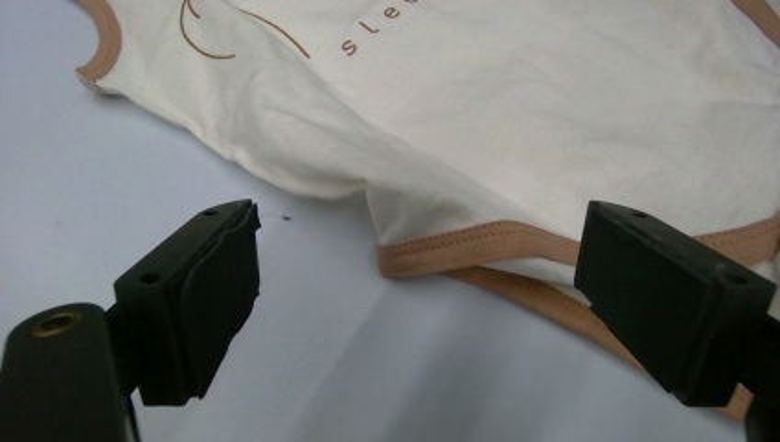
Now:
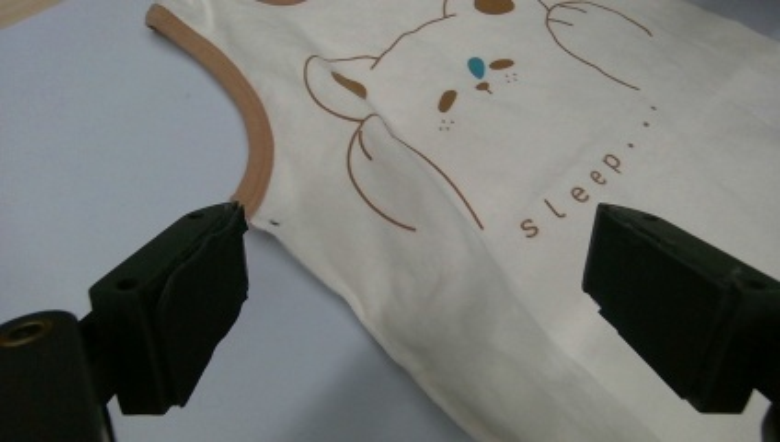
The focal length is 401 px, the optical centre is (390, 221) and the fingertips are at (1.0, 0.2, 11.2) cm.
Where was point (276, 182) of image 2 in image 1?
[126, 58]
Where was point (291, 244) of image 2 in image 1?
[141, 99]
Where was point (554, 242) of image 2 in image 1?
[370, 52]
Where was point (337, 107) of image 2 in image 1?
out of view
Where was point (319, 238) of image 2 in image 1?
[162, 89]
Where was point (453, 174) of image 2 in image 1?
[275, 18]
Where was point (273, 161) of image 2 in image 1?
[121, 42]
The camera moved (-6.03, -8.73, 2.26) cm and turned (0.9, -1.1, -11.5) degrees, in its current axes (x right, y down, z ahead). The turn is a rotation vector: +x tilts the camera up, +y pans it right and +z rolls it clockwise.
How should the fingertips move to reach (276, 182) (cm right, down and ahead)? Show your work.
In image 1: (126, 58)
Lens distortion: small
Corrected for the turn = (126, 58) rotated by (-0.9, 1.1, 11.5) degrees = (175, 20)
Disparity in y = 20 - 182 = -162 px
Pixels from centre = 20 - 221 = -201 px
Depth = (focal length * move down - pixels from centre * move ahead) / disparity = (401 * (-8.73) - (-201) * 2.26) / (-162) = (-3500.73 - (-454.26)) / (-162) = -3046.47 / (-162) = 18.8 cm
Right of the camera = (x - centre x) * depth / focal length = (276 - 390) * 18.8 / 401 = -5.3 cm
Down from the camera = (y - centre y) * depth / focal length = (182 - 221) * 18.8 / 401 = -1.8 cm
Offset = (right, down, depth) - fingertips = (-5.3, -1.8, 18.8) - (1.0, 0.2, 11.2) = (-6.3, -2.0, 7.6) cm
Between the fingers? no
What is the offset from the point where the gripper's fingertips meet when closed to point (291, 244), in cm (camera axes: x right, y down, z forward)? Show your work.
In image 1: (141, 99)
Lens distortion: small
Corrected for the turn = (141, 99) rotated by (-0.9, 1.1, 11.5) degrees = (181, 62)
Disparity in y = 62 - 244 = -182 px
Pixels from centre = 62 - 221 = -159 px
Depth = (focal length * move down - pixels from centre * move ahead) / disparity = (401 * (-8.73) - (-159) * 2.26) / (-182) = (-3500.73 - (-359.34)) / (-182) = -3141.39 / (-182) = 17.3 cm
Right of the camera = (x - centre x) * depth / focal length = (291 - 390) * 17.3 / 401 = -4.3 cm
Down from the camera = (y - centre y) * depth / focal length = (244 - 221) * 17.3 / 401 = 1.0 cm
Offset = (right, down, depth) - fingertips = (-4.3, 1.0, 17.3) - (1.0, 0.2, 11.2) = (-5.3, 0.8, 6.1) cm
Between the fingers? no
